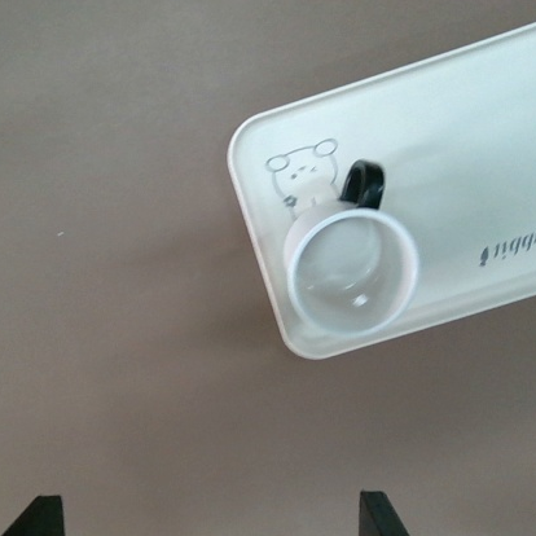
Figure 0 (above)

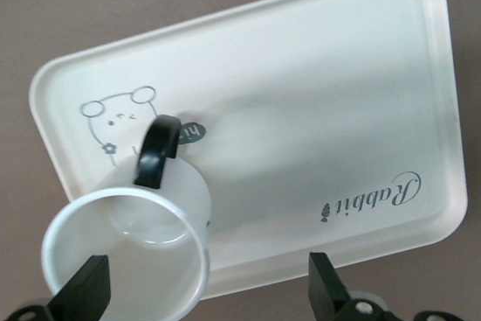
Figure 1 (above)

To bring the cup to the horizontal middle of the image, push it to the right.
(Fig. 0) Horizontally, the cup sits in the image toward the right.
